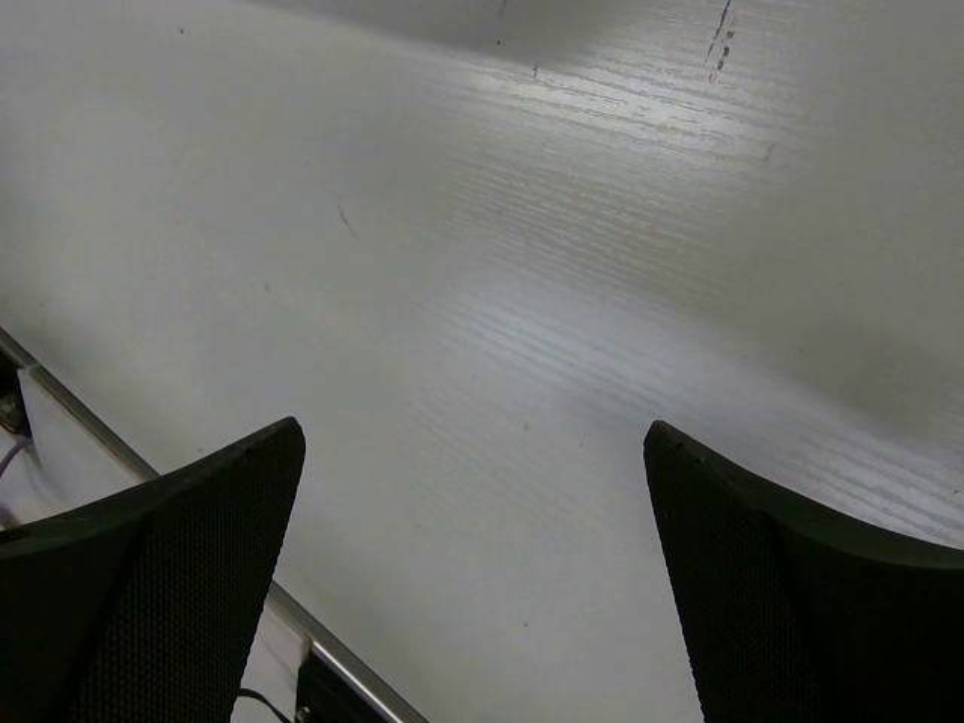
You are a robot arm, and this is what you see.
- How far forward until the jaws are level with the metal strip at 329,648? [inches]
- 0.5 in.
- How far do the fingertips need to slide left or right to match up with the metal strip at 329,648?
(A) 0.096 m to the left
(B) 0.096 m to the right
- A
